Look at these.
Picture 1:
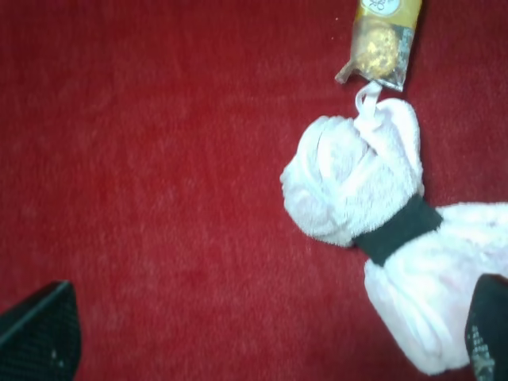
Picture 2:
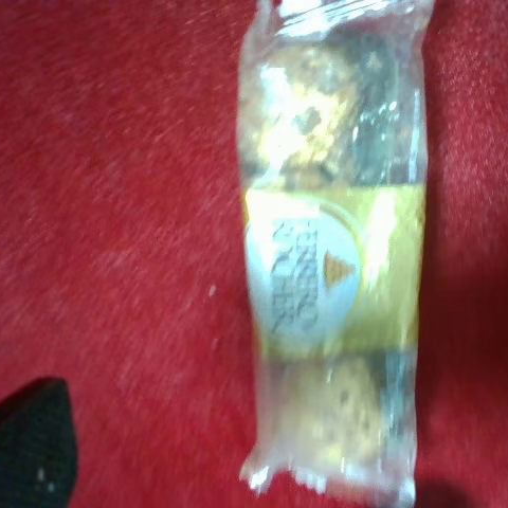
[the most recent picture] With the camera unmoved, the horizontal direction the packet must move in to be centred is left.
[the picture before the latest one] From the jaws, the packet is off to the right as seen in the photo.
